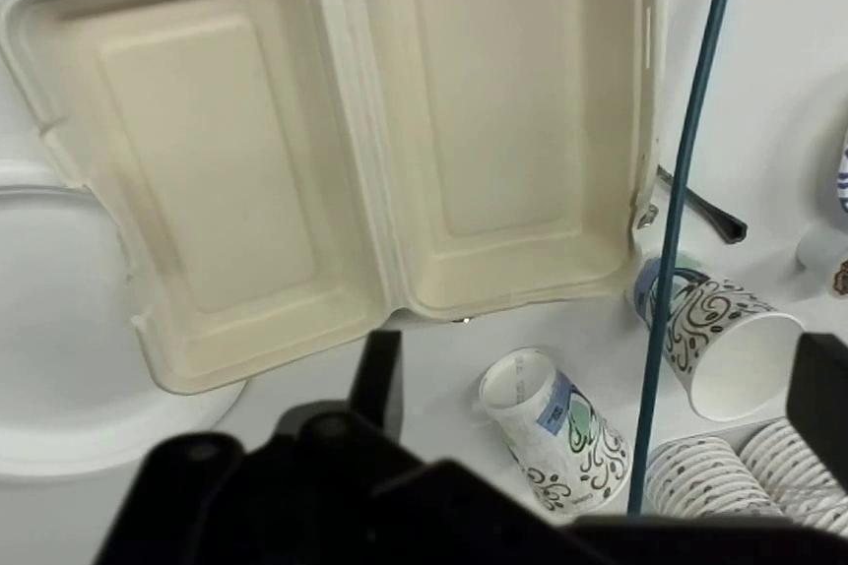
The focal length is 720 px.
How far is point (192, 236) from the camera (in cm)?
42.6
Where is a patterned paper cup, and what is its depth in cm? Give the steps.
Position in the image: (568, 439)
Opposite edges: (519, 466), (590, 401)
Apparent span = sqrt((590 - 519)^2 + (466 - 401)^2) = 96 px
Real span ≈ 7.2 cm
Depth = focal length * real span / apparent span = 720 * 7.2 / 96 = 54.0 cm
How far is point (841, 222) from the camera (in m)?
0.578
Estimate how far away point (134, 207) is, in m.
0.398
